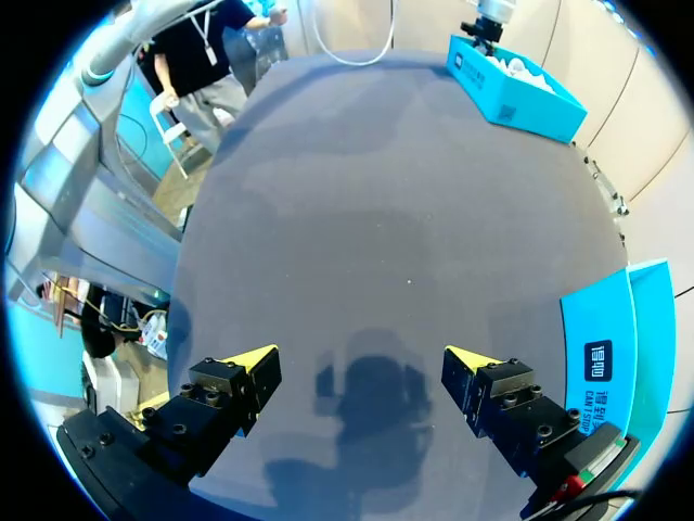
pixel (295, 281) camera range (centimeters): 29.3
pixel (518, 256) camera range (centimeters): 28.4
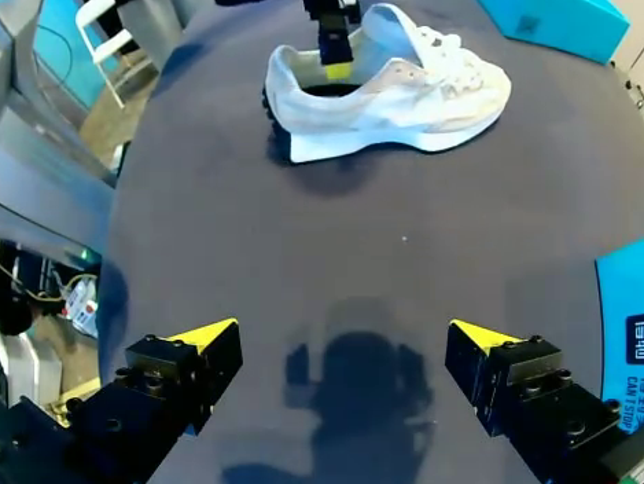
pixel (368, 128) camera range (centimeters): 26.5
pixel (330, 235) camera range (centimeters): 29.0
